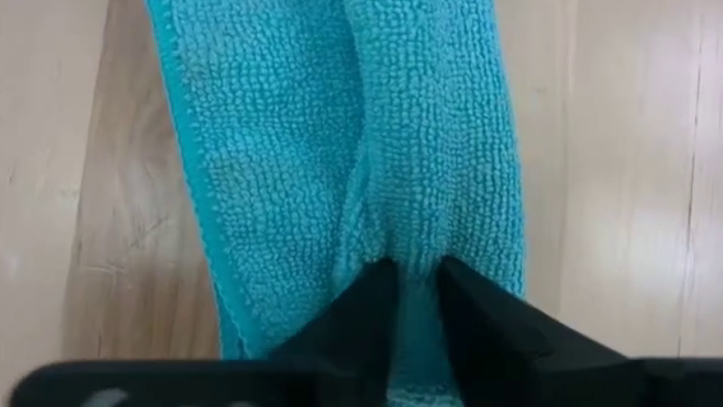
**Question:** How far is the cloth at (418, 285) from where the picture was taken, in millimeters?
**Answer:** 97 mm.

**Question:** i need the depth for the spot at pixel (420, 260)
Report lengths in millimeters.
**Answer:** 97 mm.

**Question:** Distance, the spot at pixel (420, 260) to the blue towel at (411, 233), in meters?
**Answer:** 0.007 m.

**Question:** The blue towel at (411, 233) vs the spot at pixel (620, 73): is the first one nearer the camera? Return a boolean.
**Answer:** True

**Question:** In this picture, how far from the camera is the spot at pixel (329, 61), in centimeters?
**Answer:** 10.5 cm.

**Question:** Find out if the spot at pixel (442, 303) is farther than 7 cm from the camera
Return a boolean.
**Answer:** True

